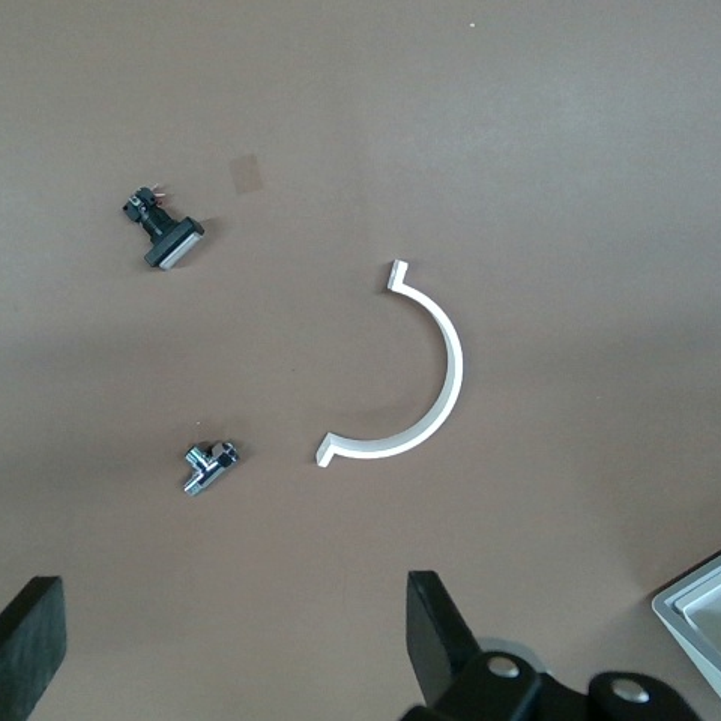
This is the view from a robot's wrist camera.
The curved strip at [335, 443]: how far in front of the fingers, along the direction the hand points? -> Roughly 36.1 centimetres
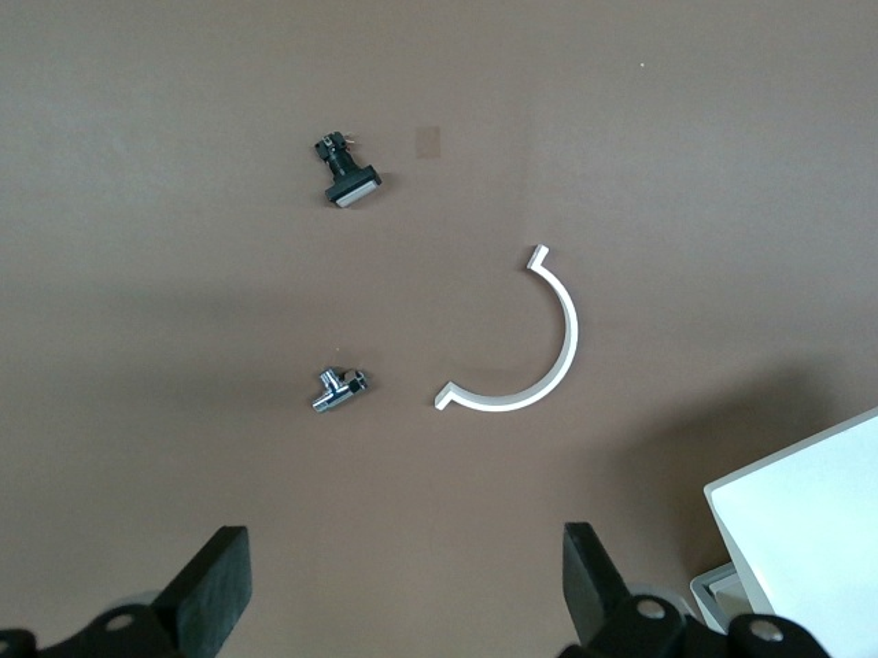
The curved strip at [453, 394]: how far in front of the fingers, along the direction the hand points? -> Roughly 37.6 centimetres
